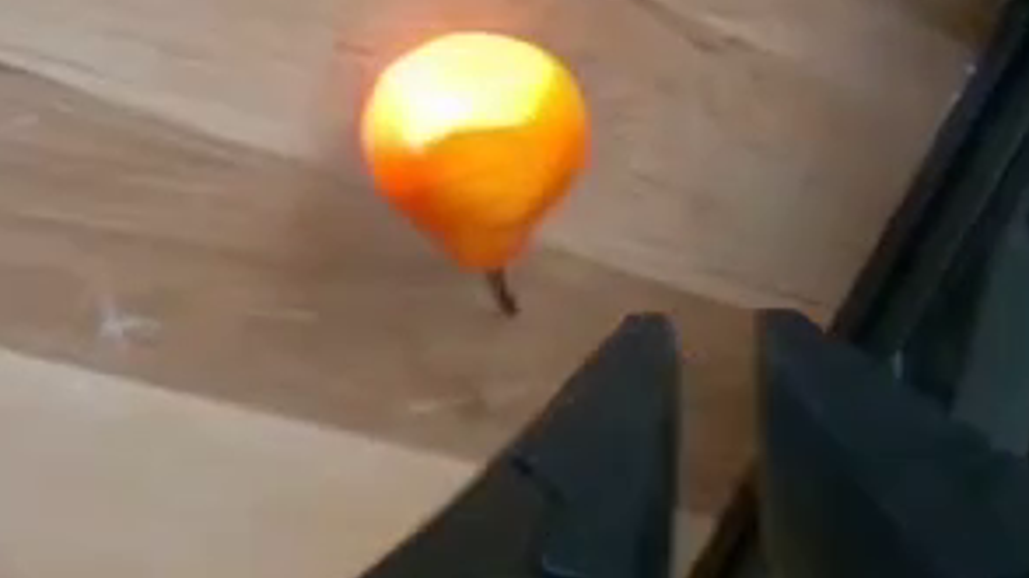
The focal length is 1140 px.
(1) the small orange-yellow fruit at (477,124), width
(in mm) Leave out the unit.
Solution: 29
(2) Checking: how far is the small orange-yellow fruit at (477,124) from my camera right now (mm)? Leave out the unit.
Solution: 151
